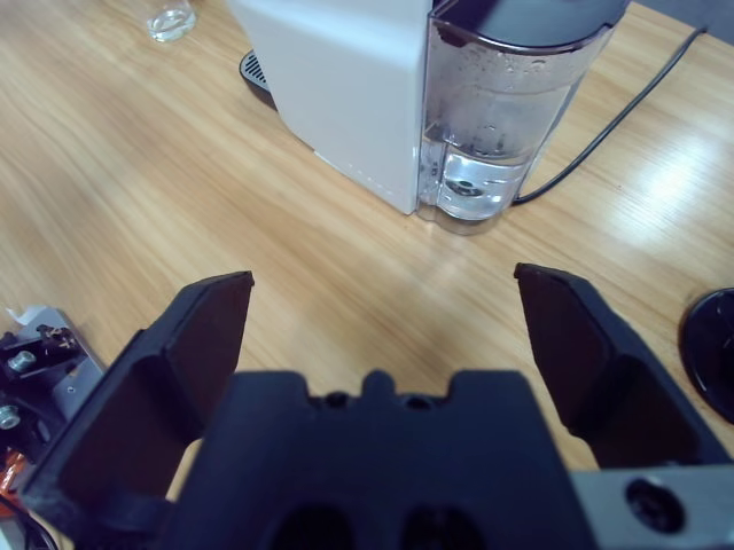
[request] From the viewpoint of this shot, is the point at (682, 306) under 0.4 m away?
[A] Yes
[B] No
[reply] [A] Yes
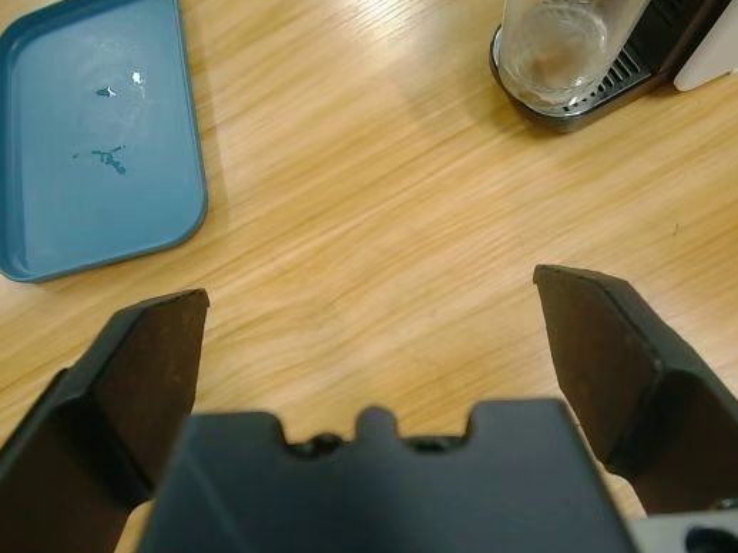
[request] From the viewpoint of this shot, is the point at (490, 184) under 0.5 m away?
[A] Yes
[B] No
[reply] [A] Yes
